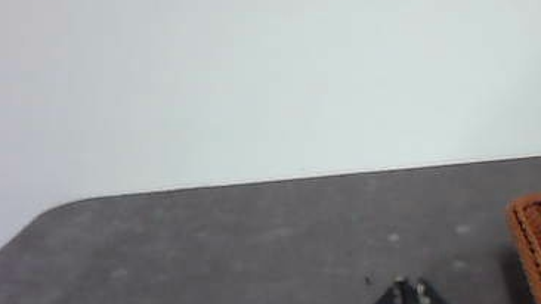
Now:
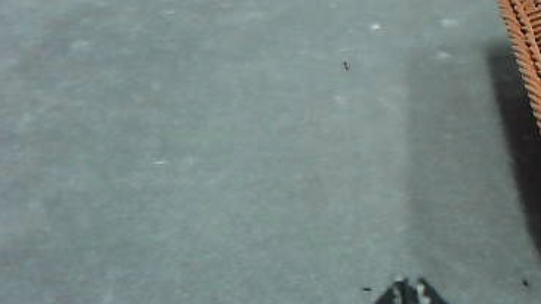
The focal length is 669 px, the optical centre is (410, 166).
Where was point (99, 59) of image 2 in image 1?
[137, 288]
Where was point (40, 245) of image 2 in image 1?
out of view
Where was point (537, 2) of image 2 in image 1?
out of view
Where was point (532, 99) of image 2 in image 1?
out of view
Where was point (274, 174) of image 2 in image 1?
out of view
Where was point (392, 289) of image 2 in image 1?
on the gripper
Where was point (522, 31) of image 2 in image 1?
[530, 250]
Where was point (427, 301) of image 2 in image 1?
on the gripper
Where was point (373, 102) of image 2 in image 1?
out of view
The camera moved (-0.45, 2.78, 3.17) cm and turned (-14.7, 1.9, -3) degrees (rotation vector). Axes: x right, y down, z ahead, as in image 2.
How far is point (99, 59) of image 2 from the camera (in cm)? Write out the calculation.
In image 1: (137, 288)
Lens distortion: small
With the camera's turn undone = (137, 288) rotated by (14.7, -1.9, 3) degrees = (112, 100)
Parallax in y = 100 - 59 = 41 px
Pixels from centre = 100 - 166 = -66 px
Depth = (focal length × move down - pixels from centre × move ahead) / parallax = (669 × 2.78 - (-66) × 3.17) / 41 = (1859.82 - (-209.22)) / 41 = 2069.04 / 41 = 50.5 cm
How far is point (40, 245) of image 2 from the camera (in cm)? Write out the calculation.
In image 1: out of view, so can't triangulate
Depth by eye ≈ 32.9 cm
